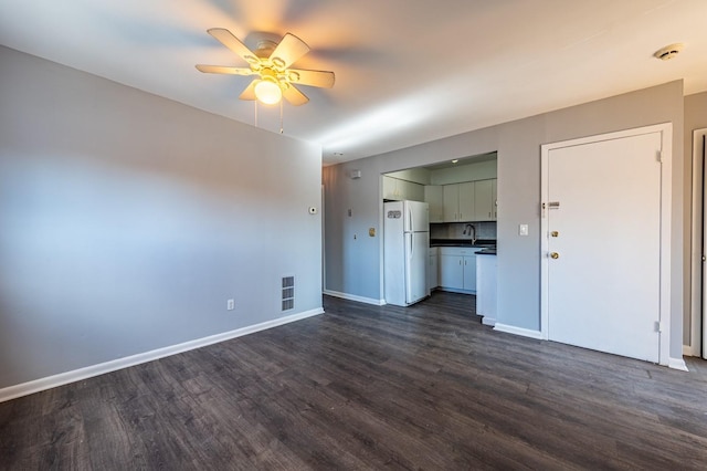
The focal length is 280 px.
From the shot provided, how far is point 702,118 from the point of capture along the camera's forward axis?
280cm

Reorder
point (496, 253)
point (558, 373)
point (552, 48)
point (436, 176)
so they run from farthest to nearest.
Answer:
point (436, 176), point (496, 253), point (558, 373), point (552, 48)

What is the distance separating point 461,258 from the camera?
5.77 meters

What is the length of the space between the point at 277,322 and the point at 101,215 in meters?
2.31

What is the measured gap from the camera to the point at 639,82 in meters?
2.59

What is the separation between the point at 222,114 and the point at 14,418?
10.3 feet

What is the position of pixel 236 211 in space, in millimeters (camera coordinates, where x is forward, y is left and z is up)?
(3496, 1463, 298)

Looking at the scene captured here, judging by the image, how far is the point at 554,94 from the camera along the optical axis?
280 cm

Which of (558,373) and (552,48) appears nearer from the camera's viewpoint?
(552,48)

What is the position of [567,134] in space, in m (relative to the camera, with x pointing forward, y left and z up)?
(3.12, -2.39, 1.13)

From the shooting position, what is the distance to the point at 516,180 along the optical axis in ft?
11.4

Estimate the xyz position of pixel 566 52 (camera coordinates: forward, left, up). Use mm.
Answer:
(2148, -1640, 1410)

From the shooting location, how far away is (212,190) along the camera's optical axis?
327 cm

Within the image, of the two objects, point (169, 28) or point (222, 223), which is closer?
point (169, 28)

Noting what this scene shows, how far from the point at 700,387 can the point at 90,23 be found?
536 cm

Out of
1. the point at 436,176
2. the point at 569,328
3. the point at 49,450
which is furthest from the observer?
the point at 436,176

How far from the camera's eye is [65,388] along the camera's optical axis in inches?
91.0

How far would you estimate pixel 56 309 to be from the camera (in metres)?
2.36

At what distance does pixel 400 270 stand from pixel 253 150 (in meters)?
2.95

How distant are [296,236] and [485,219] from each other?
13.0 feet

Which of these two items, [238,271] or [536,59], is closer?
[536,59]

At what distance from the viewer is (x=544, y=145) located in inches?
128

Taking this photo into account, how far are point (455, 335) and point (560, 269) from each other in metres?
1.42
